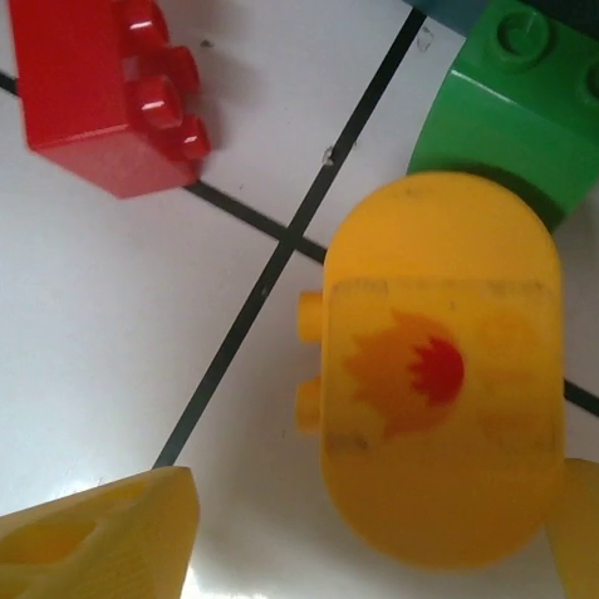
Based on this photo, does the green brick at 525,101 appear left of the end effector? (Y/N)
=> N
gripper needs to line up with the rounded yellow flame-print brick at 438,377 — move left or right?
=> right
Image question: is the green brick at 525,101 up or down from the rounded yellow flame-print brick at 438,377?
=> up
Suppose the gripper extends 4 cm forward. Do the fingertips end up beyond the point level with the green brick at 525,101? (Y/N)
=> Y
